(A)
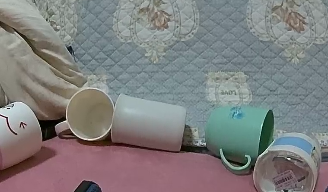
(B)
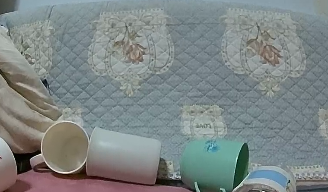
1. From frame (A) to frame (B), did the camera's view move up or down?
up
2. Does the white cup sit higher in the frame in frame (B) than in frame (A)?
no
